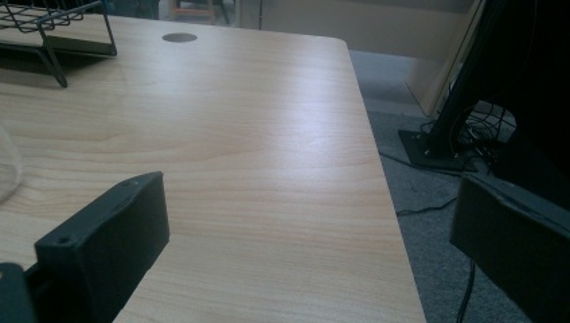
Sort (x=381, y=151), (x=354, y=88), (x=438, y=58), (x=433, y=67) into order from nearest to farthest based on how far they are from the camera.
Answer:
(x=354, y=88) → (x=381, y=151) → (x=438, y=58) → (x=433, y=67)

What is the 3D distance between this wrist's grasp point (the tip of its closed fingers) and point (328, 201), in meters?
0.077

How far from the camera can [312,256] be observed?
0.152 m

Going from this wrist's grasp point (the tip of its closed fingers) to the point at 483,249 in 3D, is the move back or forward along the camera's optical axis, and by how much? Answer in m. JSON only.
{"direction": "back", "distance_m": 0.036}

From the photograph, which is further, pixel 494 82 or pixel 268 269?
pixel 494 82

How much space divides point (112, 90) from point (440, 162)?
4.429 feet

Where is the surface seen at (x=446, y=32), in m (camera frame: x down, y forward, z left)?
(-0.656, 1.482, -0.831)

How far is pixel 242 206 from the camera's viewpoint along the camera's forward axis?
17.5cm

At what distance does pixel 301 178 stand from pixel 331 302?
85 millimetres

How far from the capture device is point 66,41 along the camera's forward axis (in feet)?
0.913

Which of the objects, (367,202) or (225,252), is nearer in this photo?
(225,252)

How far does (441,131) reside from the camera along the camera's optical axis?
1297 millimetres

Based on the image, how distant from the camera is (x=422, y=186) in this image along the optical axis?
3.943 feet

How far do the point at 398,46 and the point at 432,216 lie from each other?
0.939 metres

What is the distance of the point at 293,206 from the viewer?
178 millimetres

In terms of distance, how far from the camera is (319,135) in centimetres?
24.4

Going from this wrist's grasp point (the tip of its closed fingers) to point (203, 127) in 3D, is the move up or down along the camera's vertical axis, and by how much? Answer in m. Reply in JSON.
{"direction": "up", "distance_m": 0.035}

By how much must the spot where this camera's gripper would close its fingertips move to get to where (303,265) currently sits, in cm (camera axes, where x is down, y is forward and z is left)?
(4.6, 3.4, -0.1)

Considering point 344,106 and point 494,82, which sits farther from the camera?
point 494,82

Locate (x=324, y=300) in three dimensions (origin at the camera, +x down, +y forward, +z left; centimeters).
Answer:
(6.4, 13.4, -1.8)

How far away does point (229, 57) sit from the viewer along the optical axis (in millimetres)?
375

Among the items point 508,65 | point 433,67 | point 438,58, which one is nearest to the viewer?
point 508,65

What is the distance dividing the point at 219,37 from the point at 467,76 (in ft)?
3.502

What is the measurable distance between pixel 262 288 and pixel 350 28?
5.218 ft

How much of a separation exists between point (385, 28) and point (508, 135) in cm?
81.9

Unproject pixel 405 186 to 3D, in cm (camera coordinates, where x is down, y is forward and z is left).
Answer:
(10.3, 119.5, -49.5)

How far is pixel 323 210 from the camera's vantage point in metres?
0.177
